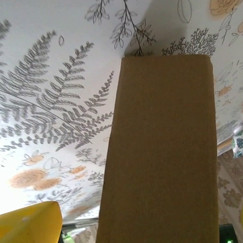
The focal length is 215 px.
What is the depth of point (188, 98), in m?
0.104
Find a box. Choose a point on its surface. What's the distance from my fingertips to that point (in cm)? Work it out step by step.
Where the fingertips would meet: pixel (151, 210), depth ≈ 9.4 cm
Box: pixel (159, 158), depth ≈ 9.5 cm
Forward = object depth - fingertip depth = 9.5 - 9.4 = 0.1 cm
Right of the fingertips ≈ 0.4 cm
Down from the fingertips ≈ -2.2 cm
Total distance = √(forward² + right² + down²) = √(0.1² + 0.4² + (-2.2)²) = 2.2 cm
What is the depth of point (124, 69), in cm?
11.4
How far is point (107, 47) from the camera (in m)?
0.118
